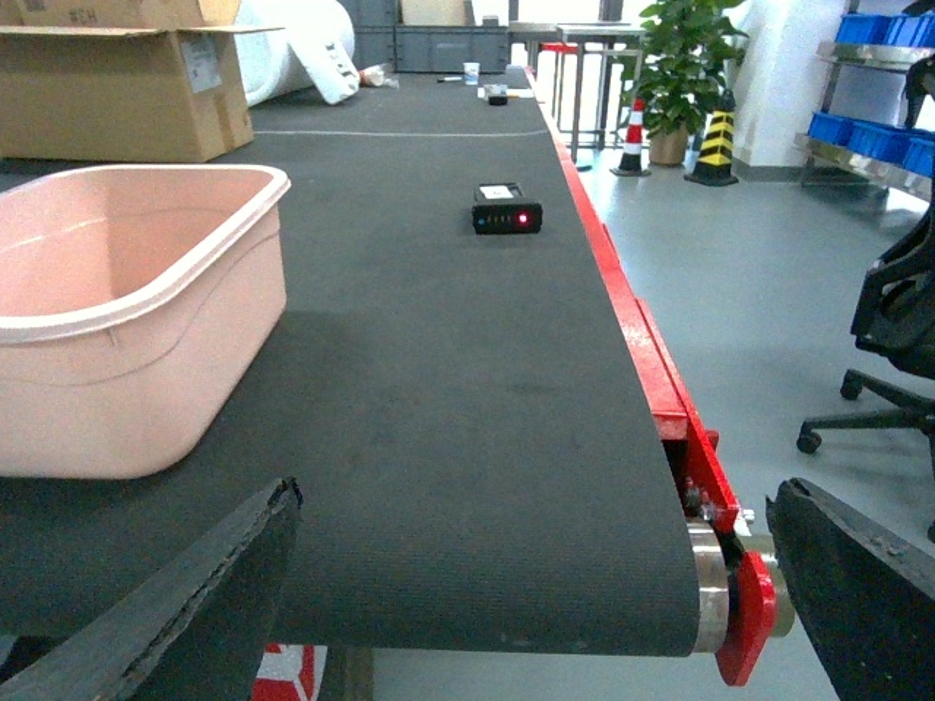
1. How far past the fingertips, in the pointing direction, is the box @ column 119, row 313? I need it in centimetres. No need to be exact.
20 cm.
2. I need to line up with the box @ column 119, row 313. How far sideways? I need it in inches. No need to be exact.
Left 8 in.
